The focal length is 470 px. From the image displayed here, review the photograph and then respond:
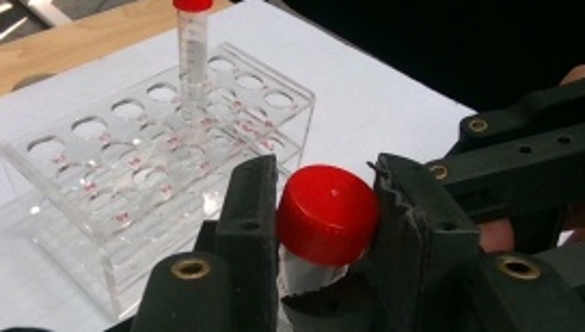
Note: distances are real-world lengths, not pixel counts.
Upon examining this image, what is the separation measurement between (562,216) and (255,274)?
0.10m

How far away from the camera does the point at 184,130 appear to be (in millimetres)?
253

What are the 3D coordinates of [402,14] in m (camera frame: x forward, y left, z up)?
(1.037, -0.240, 0.332)

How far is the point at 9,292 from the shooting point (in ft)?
0.80

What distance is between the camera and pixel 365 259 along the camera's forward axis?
10.5 centimetres

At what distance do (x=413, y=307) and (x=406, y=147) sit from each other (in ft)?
1.02

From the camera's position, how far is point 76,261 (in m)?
0.26

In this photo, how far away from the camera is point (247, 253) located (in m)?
0.07

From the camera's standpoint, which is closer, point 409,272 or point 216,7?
point 409,272

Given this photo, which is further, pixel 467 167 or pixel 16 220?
pixel 16 220

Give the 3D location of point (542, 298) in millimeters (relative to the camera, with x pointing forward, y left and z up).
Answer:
(63, -34, -18)

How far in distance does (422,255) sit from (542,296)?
0.02 m

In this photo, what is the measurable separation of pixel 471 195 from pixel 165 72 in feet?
0.69

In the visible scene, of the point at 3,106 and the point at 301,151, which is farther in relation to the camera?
the point at 3,106

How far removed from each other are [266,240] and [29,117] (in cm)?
32.8

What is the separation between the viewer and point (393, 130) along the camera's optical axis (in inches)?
15.42

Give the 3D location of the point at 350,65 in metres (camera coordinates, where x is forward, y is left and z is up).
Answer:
(0.453, -0.056, 0.096)

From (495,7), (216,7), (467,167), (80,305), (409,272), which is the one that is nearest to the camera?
(409,272)

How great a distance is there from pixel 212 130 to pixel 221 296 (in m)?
0.20

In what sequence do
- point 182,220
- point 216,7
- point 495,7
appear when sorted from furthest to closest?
1. point 495,7
2. point 216,7
3. point 182,220

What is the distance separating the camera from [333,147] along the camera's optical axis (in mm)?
364

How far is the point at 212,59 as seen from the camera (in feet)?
0.98

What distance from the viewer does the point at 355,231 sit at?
0.297ft
